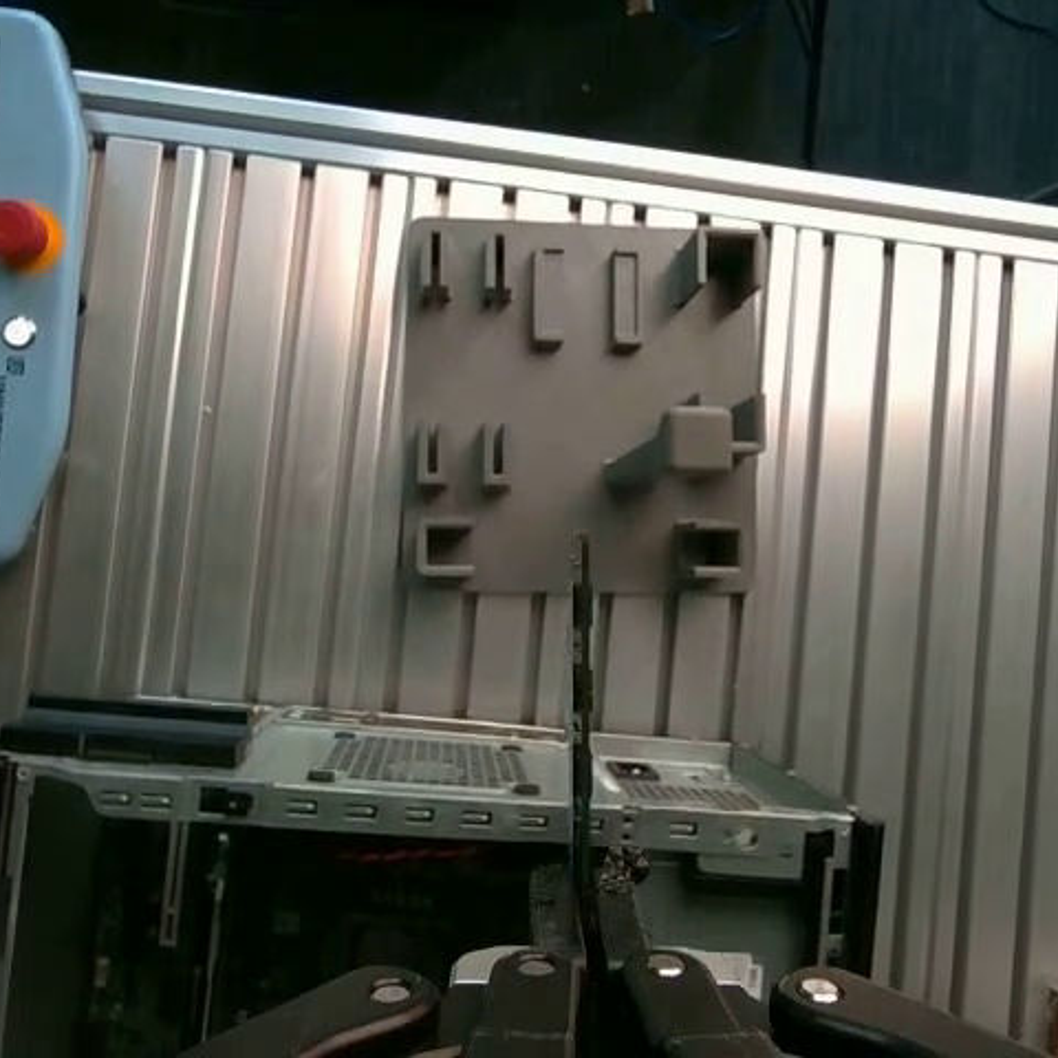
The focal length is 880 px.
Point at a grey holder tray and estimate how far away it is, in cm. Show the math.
Position in the image: (580, 380)
Edges: (403, 405), (763, 409)
Size in the image = √((763 - 403)² + (409 - 405)²) = 360 px
Real size ≈ 20.3 cm
Distance from the camera = focal length · real size / size in the image = 880 · 20.3 / 360 = 49.6 cm
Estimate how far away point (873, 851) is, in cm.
35.0
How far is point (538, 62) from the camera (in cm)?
135.1
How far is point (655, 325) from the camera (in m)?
0.517
